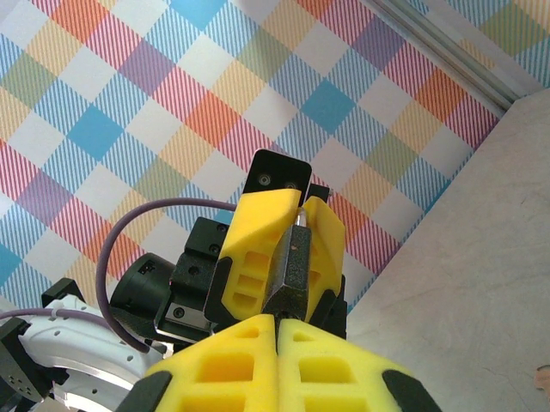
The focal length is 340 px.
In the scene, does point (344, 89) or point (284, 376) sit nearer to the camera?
point (284, 376)

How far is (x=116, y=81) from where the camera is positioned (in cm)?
70.3

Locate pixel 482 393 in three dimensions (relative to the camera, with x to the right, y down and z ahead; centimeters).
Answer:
(20.6, 18.2, 32.5)

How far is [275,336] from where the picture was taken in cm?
7.8

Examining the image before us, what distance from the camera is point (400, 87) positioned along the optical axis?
0.724 m

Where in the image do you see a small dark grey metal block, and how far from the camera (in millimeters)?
(292,262), 101 millimeters

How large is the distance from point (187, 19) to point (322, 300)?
740mm

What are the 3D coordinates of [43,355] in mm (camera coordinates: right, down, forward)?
(-230, 150, 338)

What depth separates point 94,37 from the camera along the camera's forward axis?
0.699 meters

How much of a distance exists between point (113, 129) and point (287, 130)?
14.36 inches

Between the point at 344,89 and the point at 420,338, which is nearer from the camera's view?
the point at 420,338

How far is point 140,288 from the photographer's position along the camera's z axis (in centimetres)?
24.5

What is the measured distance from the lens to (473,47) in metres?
0.673

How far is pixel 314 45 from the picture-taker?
715 millimetres

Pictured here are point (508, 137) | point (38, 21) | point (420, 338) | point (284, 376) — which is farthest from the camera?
point (38, 21)

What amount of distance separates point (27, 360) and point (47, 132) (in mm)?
519

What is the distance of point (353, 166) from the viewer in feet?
2.375

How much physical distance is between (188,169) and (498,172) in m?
0.575
